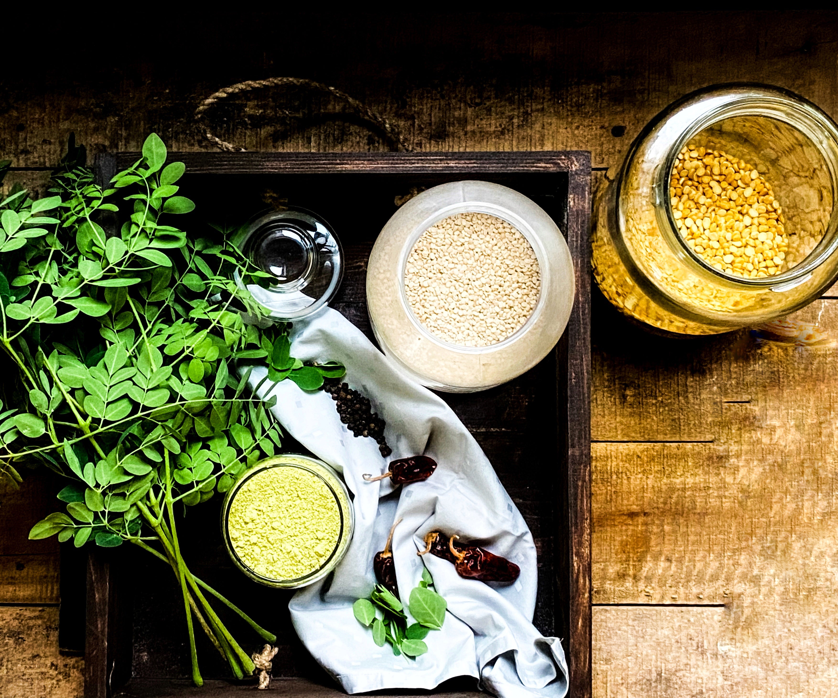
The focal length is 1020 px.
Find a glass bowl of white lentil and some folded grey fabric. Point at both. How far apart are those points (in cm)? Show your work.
Glass bowl of white lentil: at (469, 286), depth ≈ 52.1 cm
Folded grey fabric: at (421, 506), depth ≈ 54.9 cm
Difference in the image plane ≈ 11.9 cm
Depth difference = 54.9 - 52.1 = 2.8 cm
Straight-line distance = sqrt(difference in the image plane^2 + depth difference^2) = sqrt(11.9^2 + 2.8^2) = 12.2 cm
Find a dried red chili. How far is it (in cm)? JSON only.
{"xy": [386, 565], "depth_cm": 54.5}
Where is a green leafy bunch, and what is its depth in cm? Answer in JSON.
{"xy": [397, 619], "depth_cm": 54.3}
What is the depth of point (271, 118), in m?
0.583
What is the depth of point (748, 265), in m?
0.531
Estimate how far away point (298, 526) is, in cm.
52.2
